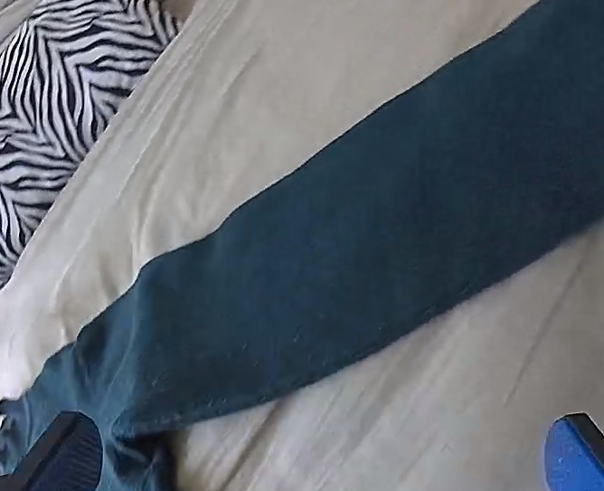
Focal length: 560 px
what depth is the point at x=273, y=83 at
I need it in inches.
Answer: The camera is 19.8 in from the point at x=273, y=83.
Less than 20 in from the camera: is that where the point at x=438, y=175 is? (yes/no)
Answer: Yes
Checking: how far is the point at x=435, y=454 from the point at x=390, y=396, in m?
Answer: Somewhere around 0.042 m.
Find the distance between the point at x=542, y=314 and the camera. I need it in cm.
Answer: Approximately 22.7 cm.
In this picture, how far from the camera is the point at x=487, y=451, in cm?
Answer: Its depth is about 21.8 cm.
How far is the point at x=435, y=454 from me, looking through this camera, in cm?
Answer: 23.6 cm or so.
